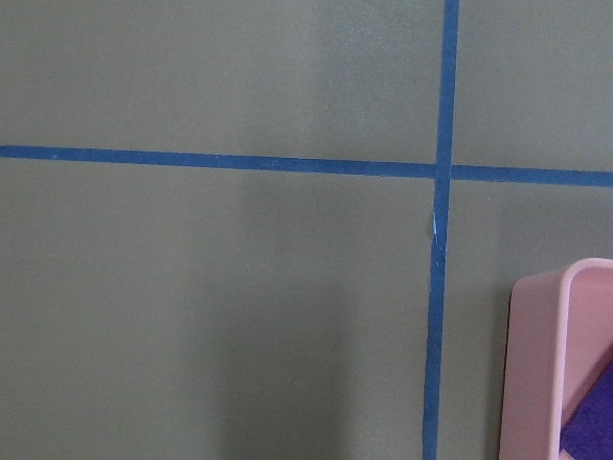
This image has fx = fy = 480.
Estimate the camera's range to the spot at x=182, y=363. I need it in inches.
13.5in, roughly.
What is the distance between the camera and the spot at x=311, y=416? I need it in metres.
I'd say 0.333m.
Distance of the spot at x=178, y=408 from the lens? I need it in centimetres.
The depth is 34.1cm.
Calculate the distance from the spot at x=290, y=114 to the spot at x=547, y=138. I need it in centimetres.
About 17.9cm apart.
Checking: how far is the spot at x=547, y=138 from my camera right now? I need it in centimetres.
The depth is 33.2cm.
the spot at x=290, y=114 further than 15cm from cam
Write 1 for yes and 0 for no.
1
